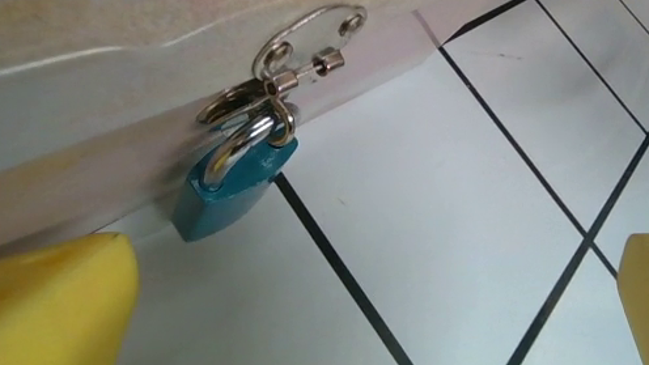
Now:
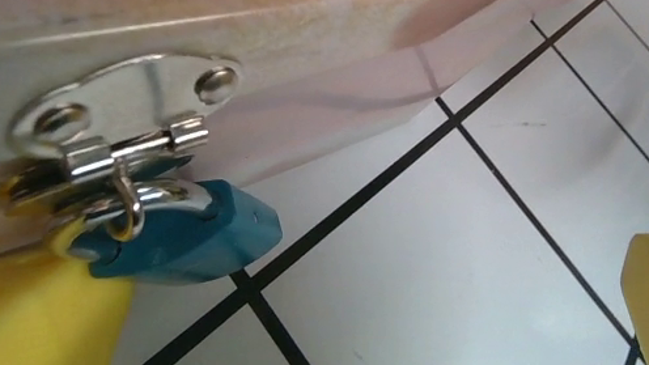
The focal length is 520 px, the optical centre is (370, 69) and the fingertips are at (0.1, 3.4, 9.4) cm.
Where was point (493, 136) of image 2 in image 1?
[472, 61]
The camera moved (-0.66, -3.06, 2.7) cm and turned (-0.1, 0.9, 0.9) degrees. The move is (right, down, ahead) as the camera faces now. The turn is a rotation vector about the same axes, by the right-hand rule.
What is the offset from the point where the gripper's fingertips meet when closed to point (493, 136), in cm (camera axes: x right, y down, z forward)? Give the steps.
Match in image 1: (472, 61)
Lens distortion: small
Without the rotation = (472, 61) rotated by (0.1, -0.9, -0.9) degrees = (463, 59)
Shift in y = 59 - 136 = -77 px
Pixels from centre = 59 - 69 = -10 px
Depth = (focal length × move down - pixels from centre × move ahead) / shift = (520 × (-3.06) - (-10) × 2.7) / (-77) = (-1591.2 - (-27)) / (-77) = -1564.2 / (-77) = 20.3 cm
Right of the camera = (x - centre x) × depth / focal length = (493 - 370) × 20.3 / 520 = 4.8 cm
Down from the camera = (y - centre y) × depth / focal length = (136 - 69) × 20.3 / 520 = 2.6 cm
From the fingertips = (right, down, depth) - fingertips = (4.8, 2.6, 20.3) - (0.1, 3.4, 9.4) = (4.7, -0.8, 10.9) cm
Would the fingertips close on that exact spot? no
